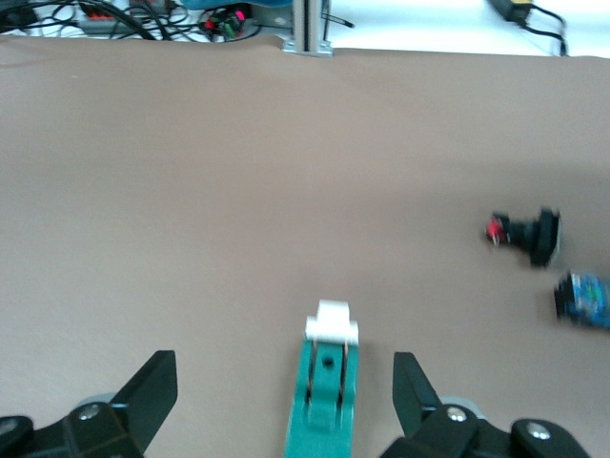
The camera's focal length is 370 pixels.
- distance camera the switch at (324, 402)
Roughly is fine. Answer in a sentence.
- The camera is separated from the switch at (324, 402) by 24 centimeters.
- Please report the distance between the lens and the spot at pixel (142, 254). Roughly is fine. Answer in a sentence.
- The camera depth at the spot at pixel (142, 254) is 37 centimeters.
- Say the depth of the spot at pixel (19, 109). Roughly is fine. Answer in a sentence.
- From the viewpoint of this photo, the spot at pixel (19, 109) is 52 centimeters away.
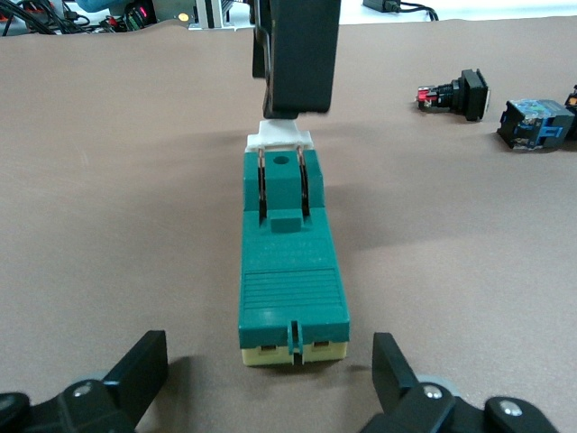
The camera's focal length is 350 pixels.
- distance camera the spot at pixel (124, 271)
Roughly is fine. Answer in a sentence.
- The camera is separated from the spot at pixel (124, 271) by 19 centimeters.
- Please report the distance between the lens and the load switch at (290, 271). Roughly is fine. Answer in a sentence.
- The camera depth at the load switch at (290, 271) is 15 centimeters.
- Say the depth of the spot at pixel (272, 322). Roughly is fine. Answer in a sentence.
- From the viewpoint of this photo, the spot at pixel (272, 322) is 13 centimeters away.
